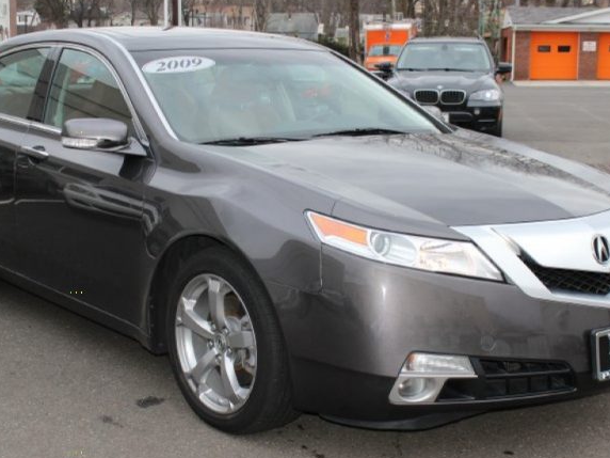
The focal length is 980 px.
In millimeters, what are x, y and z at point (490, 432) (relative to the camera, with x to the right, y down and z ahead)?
(755, 831, 4022)

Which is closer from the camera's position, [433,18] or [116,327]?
[116,327]

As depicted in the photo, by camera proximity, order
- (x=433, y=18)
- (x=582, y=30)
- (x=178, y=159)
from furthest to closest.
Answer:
(x=433, y=18), (x=582, y=30), (x=178, y=159)

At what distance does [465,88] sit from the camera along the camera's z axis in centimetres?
1464

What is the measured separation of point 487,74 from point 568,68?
41.8 metres

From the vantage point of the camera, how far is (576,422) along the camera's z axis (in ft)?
13.5

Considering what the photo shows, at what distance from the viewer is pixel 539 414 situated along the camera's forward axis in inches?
165

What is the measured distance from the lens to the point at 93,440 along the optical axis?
3912 mm

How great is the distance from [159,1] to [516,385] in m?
69.9

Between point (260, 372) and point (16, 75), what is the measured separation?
266cm

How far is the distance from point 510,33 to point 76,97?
5369cm

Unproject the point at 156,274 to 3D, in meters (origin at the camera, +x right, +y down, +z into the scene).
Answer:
(-0.63, 0.19, 4.15)

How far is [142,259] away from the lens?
4196 millimetres

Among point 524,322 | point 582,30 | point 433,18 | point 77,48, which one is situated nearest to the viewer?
point 524,322

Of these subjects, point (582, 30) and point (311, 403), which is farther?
point (582, 30)

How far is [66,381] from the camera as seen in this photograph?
4.61m

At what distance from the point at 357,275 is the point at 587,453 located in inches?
48.4

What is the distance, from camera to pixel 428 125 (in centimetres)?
524

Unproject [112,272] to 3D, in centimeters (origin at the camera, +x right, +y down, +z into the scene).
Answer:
(-86, 20, 440)

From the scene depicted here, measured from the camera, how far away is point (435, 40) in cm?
1680

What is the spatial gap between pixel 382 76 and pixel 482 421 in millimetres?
14218

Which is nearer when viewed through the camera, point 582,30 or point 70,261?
point 70,261

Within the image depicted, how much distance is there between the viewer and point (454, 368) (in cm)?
340
